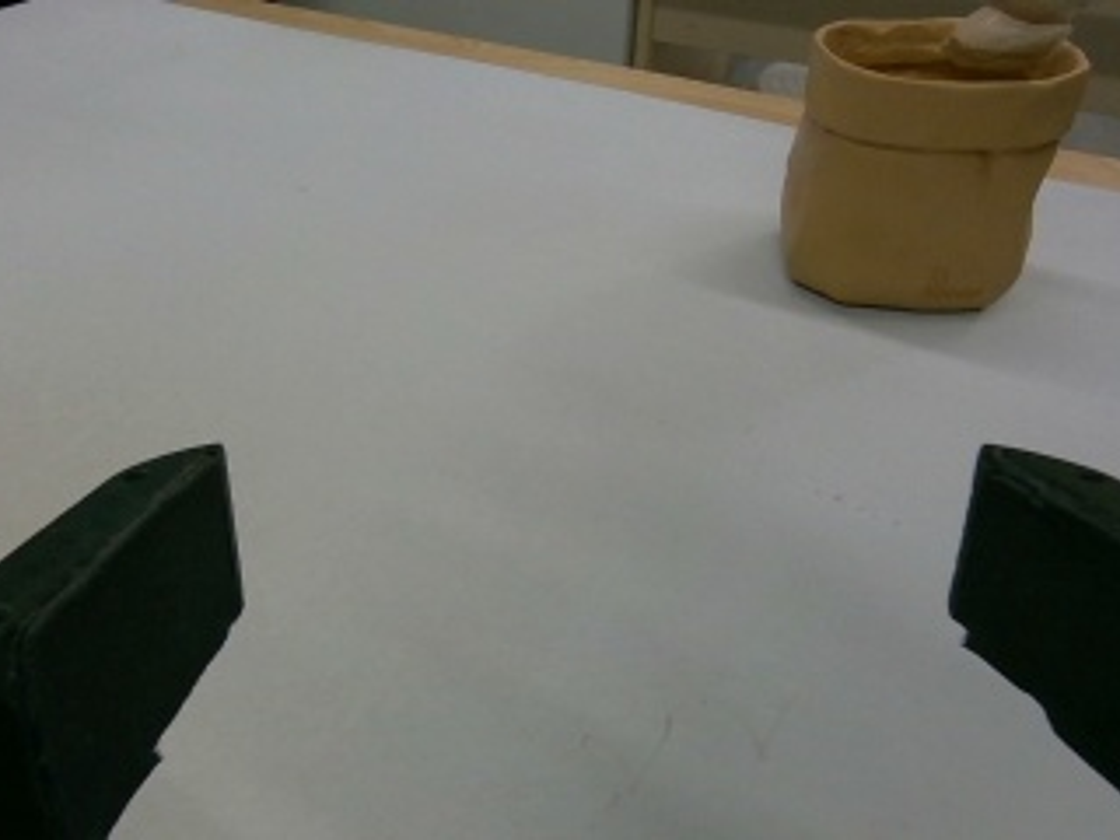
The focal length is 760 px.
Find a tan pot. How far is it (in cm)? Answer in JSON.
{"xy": [925, 148], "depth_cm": 21.6}
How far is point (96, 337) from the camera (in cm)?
24.9
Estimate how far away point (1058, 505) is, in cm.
7.8
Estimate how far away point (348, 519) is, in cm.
19.3
